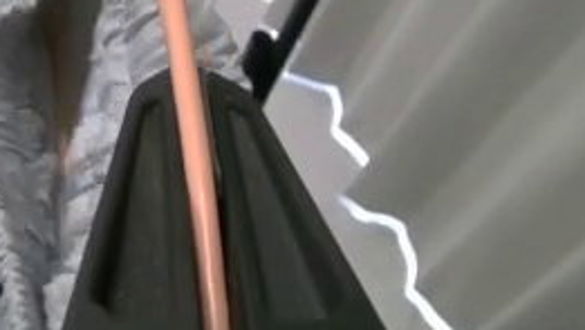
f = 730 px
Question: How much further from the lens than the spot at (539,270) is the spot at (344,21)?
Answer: Roughly 0.44 metres

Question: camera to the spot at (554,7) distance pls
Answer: Roughly 1.27 metres

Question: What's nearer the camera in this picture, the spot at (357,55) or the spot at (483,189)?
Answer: The spot at (483,189)

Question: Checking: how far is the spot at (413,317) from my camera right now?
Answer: Roughly 1.58 metres

